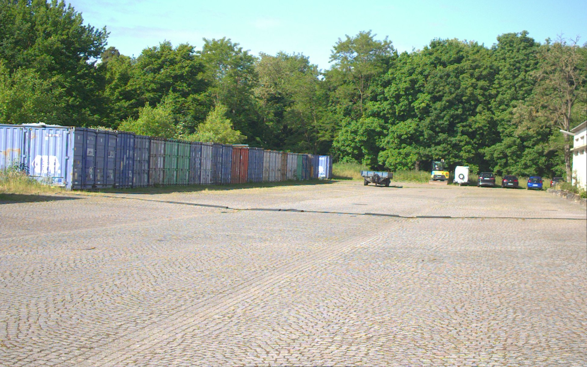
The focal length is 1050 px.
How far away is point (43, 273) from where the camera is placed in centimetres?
1380

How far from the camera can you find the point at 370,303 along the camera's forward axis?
12201 mm

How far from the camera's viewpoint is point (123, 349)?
29.5ft

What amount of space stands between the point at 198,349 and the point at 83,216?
18641 mm

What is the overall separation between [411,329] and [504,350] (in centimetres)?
125

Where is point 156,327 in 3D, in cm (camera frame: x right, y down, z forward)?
(-132, 143, 1025)

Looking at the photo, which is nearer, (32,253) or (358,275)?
(358,275)

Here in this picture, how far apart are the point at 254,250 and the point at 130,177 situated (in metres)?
29.6

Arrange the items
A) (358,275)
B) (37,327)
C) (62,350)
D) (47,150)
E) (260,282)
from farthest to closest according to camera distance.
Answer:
(47,150) > (358,275) > (260,282) > (37,327) > (62,350)

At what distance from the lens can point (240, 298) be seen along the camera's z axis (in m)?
12.6

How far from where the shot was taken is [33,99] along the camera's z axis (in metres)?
52.9

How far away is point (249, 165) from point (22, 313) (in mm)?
60903

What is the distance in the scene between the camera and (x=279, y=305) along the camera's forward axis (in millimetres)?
12024

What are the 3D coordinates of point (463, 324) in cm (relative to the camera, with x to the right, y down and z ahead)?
(175, 146, 1066)

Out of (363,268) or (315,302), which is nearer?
(315,302)

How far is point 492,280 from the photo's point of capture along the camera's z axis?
1491cm

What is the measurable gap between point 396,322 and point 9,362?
4146 mm

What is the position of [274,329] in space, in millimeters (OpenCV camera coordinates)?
(-169, 1448, 10202)

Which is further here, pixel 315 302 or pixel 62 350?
pixel 315 302

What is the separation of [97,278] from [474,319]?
5138mm

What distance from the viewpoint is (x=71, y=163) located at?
42127 mm

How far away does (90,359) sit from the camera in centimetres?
852

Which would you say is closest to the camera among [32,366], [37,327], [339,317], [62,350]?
[32,366]
